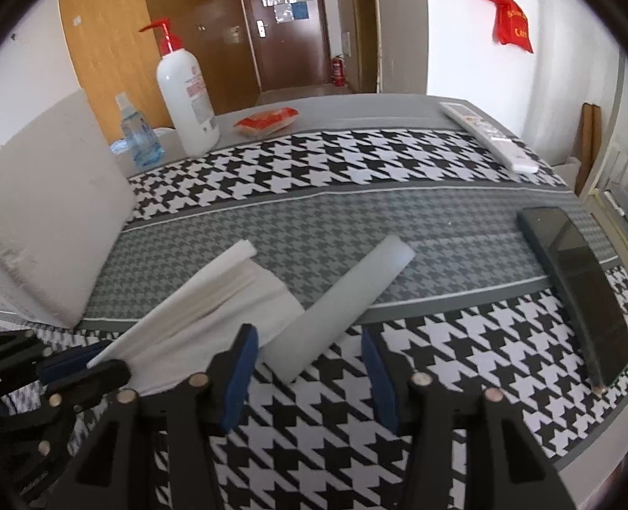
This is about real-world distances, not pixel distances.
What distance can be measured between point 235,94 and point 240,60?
628 mm

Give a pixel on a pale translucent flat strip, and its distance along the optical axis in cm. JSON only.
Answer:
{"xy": [342, 302], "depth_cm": 13.8}

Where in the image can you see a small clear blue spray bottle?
[139,132]

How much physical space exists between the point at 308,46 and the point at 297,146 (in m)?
3.558

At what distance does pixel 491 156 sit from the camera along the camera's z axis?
0.236 m

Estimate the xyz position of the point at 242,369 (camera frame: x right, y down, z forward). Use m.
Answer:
(-0.028, 0.044, 0.089)

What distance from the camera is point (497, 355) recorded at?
0.358ft

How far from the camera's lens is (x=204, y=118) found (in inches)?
10.60

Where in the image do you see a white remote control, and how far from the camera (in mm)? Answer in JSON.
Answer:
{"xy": [489, 134], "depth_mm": 233}

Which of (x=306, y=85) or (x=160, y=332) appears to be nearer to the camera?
(x=160, y=332)

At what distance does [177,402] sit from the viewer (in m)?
0.061

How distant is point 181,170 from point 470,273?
318 mm

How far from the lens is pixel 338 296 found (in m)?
0.140

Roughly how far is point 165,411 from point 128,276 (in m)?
0.164

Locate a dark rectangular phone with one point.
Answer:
[577,289]

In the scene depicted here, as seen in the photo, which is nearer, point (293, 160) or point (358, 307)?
point (358, 307)

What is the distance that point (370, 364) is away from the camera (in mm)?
103

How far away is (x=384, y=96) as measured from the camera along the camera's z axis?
1.229ft

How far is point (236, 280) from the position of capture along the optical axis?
0.153m

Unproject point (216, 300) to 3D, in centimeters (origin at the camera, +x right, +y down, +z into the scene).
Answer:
(-5.8, 2.7, 14.5)

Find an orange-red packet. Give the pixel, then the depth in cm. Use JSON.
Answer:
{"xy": [267, 121], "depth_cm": 28.2}
